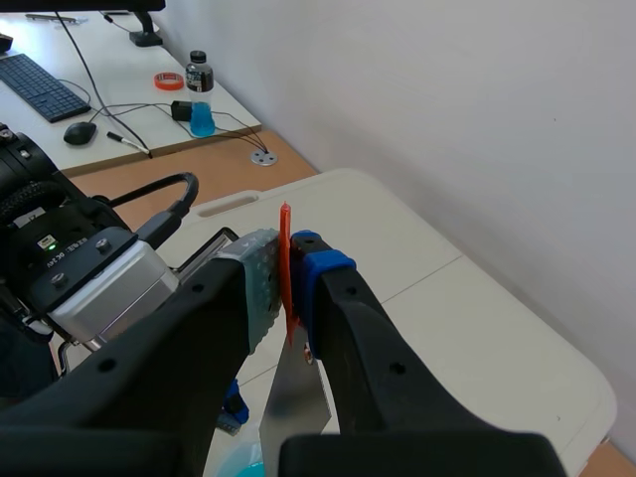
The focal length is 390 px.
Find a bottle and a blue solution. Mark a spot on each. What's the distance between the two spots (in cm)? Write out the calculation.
Bottle: pixel (200, 79), depth ≈ 99.4 cm
Blue solution: pixel (202, 123), depth ≈ 110.3 cm
Offset in the image plane ≈ 8.9 cm
Depth offset = 110.3 - 99.4 = 10.9 cm
Total distance = sqrt(offset in the image plane^2 + depth offset^2) = sqrt(8.9^2 + 10.9^2) = 14.1 cm
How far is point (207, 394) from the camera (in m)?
0.087
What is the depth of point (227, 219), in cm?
59.9
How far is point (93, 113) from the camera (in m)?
1.100
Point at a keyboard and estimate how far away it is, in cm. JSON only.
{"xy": [23, 75], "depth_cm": 116.3}
